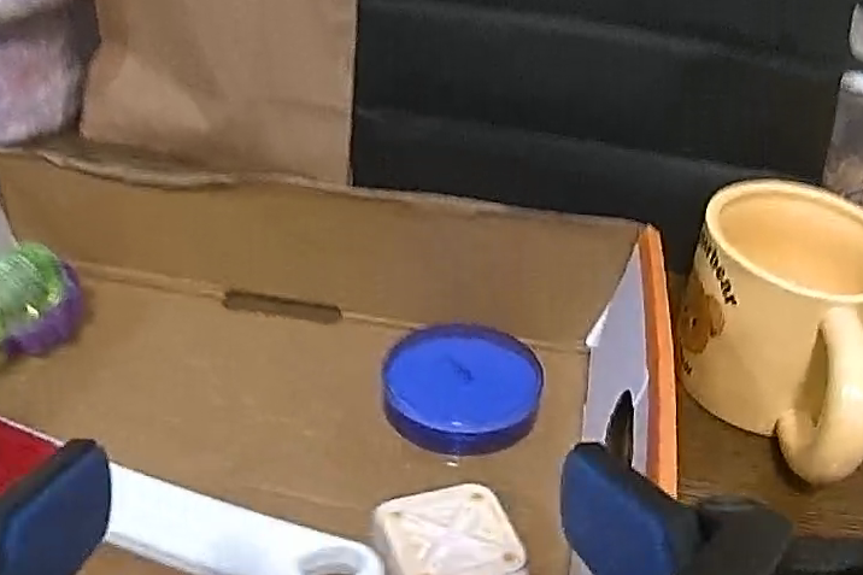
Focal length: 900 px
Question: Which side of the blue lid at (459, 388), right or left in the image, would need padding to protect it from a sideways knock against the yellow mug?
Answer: right

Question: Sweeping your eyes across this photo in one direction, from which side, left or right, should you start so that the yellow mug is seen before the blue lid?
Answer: right

